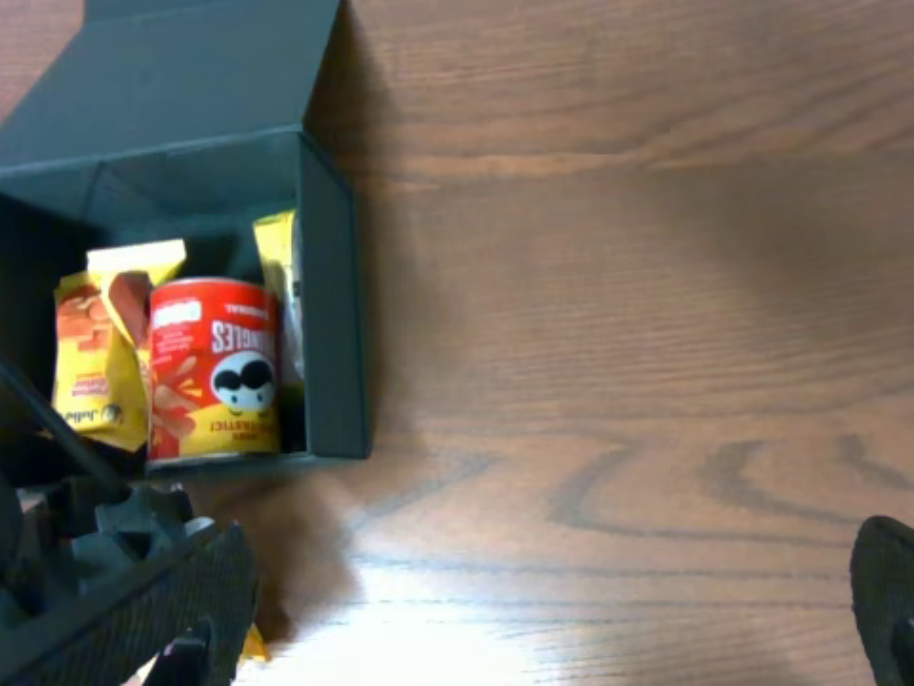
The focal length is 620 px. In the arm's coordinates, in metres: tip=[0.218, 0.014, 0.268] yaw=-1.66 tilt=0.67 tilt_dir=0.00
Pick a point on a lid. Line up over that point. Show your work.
Lid: pixel (178, 73)
Spot straight below the gripper: (576, 508)
Offset right in the picture ≈ -0.247 m
Offset up in the picture ≈ 0.261 m
Picture right, in the arm's axes = (cos(yaw), sin(yaw)) = (cos(-1.66), sin(-1.66)) = (-0.089, -0.996)
Picture up, in the arm's axes = (-sin(yaw), cos(yaw)) = (0.996, -0.089)
Move = offset right · picture right + offset up · picture up = -0.247 · (-0.089, -0.996) + 0.261 · (0.996, -0.089) = (0.282, 0.223) m
Target = tip + move = (0.218, 0.014) + (0.282, 0.223) = (0.500, 0.237) m
Distance to move = √(0.282² + 0.223²) = 0.360 m
Already lined up (within 0.02 m)? 0.360 ≥ 0.02, so no
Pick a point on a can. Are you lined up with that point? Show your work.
Can: pixel (212, 313)
Spot straight below the gripper: (576, 508)
Offset right in the picture ≈ -0.195 m
Offset up in the picture ≈ 0.101 m
Picture right, in the arm's axes = (cos(yaw), sin(yaw)) = (cos(-1.66), sin(-1.66)) = (-0.089, -0.996)
Picture up, in the arm's axes = (-sin(yaw), cos(yaw)) = (0.996, -0.089)
Move = offset right · picture right + offset up · picture up = -0.195 · (-0.089, -0.996) + 0.101 · (0.996, -0.089) = (0.118, 0.185) m
Target = tip + move = (0.218, 0.014) + (0.118, 0.185) = (0.336, 0.199) m
Distance to move = √(0.118² + 0.185²) = 0.219 m
Lined up (within 0.02 m)? 0.219 ≥ 0.02, so no
